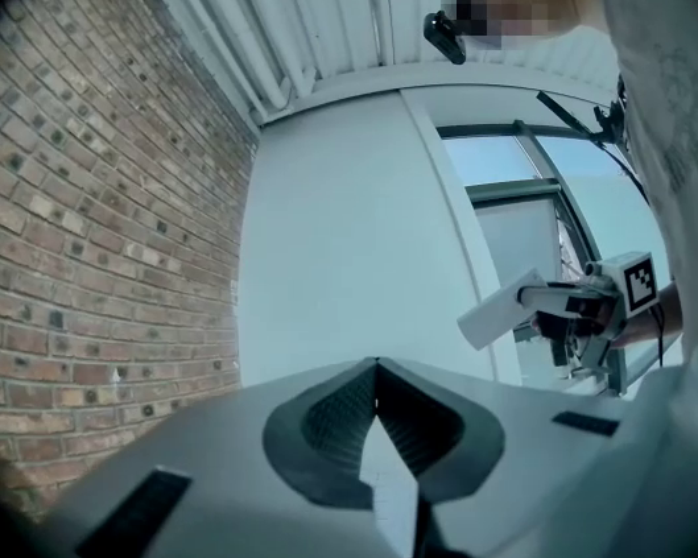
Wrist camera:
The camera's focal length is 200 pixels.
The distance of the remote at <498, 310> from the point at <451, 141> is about 165.9 cm.
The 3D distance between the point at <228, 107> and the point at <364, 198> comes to 103.6 cm.
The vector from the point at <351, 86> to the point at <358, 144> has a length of 52.5 cm.
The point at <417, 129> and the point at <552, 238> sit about 122.3 cm from each other.
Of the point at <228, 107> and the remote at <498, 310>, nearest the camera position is the remote at <498, 310>.
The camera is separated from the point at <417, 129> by 91.7 cm.
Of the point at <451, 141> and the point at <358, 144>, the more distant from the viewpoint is the point at <451, 141>.
